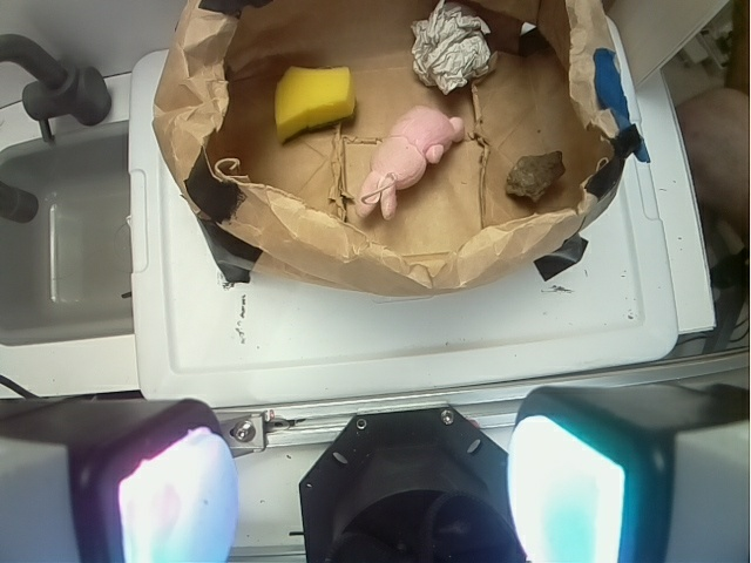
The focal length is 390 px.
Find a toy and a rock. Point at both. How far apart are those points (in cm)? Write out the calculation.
Toy: at (411, 151), depth ≈ 25.3 cm
Rock: at (535, 175), depth ≈ 26.6 cm
Gap across the image ≈ 9.0 cm
Depth gap = 26.6 - 25.3 = 1.3 cm
Distance = √(gap across the image² + depth gap²) = √(9.0² + 1.3²) = 9.1 cm
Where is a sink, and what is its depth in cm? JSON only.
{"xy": [58, 235], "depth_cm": 33.0}
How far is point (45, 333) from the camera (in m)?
0.314
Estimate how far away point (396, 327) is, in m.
0.286
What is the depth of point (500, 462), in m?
0.263
